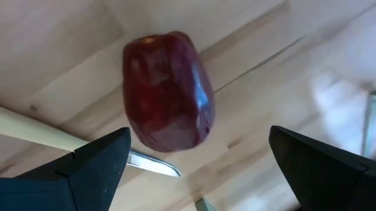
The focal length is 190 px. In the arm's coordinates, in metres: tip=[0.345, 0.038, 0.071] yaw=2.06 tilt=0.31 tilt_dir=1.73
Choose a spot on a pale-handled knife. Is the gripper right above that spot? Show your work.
Pale-handled knife: at (35, 132)
Spot straight below the gripper: (196, 123)
Error right in the image ≈ -0.116 m
Error up in the image ≈ -0.021 m
Image right, in the arm's axes = (cos(yaw), sin(yaw)) = (cos(2.06), sin(2.06)) = (-0.470, 0.883)
Image up, in the arm's axes = (-sin(yaw), cos(yaw)) = (-0.883, -0.470)
Move = error right × image right + error up × image up = -0.116 × (-0.470, 0.883) + (-0.021) × (-0.883, -0.470) = (0.073, -0.093) m
Goal = tip + move = (0.345, 0.038) + (0.073, -0.093) = (0.418, -0.055) m
Length of the move = √(0.073² + (-0.093)²) = 0.118 m
Lined up (within 0.02 m)? 0.118 ≥ 0.02, so no
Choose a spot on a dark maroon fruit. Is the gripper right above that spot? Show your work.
Dark maroon fruit: at (167, 90)
Spot straight below the gripper: (196, 123)
Error right in the image ≈ -0.017 m
Error up in the image ≈ 0.023 m
Image right, in the arm's axes = (cos(yaw), sin(yaw)) = (cos(2.06), sin(2.06)) = (-0.470, 0.883)
Image up, in the arm's axes = (-sin(yaw), cos(yaw)) = (-0.883, -0.470)
Move = error right × image right + error up × image up = -0.017 × (-0.470, 0.883) + 0.023 × (-0.883, -0.470) = (-0.012, -0.026) m
Goal = tip + move = (0.345, 0.038) + (-0.012, -0.026) = (0.333, 0.012) m
Length of the move = √((-0.012)² + (-0.026)²) = 0.029 m
Lined up (within 0.02 m)? 0.029 ≥ 0.02, so no
